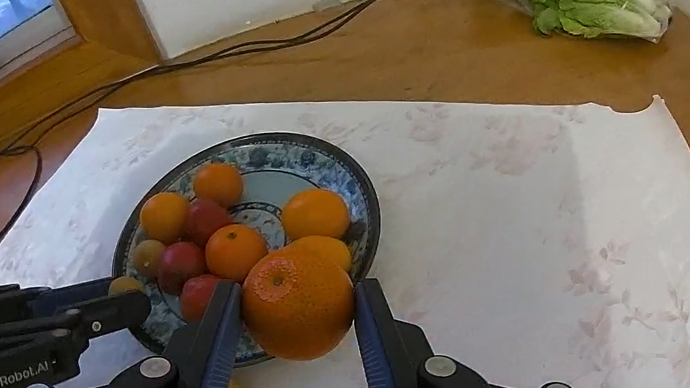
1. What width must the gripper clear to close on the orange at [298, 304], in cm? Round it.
3 cm
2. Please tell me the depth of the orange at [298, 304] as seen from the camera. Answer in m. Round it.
0.11 m
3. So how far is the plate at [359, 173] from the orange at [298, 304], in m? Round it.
0.15 m
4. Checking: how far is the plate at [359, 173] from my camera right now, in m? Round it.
0.25 m
